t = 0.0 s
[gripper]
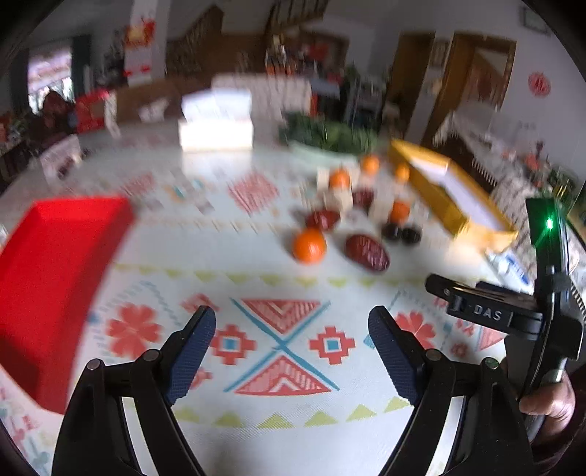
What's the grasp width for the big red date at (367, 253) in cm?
Roughly 2.9 centimetres.
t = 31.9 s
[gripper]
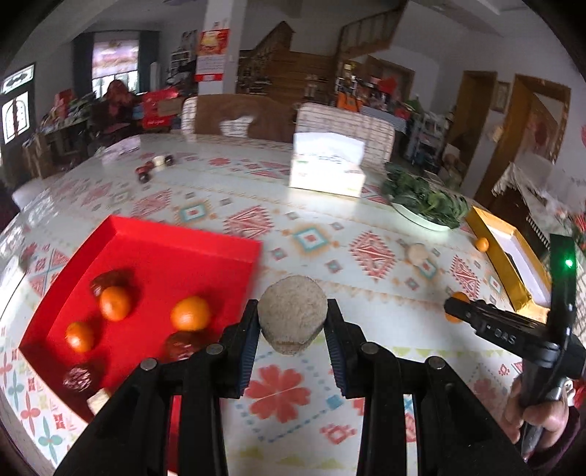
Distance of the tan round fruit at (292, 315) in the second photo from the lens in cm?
Roughly 10.8 centimetres.
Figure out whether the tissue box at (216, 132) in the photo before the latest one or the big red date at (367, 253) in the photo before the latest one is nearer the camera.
The big red date.
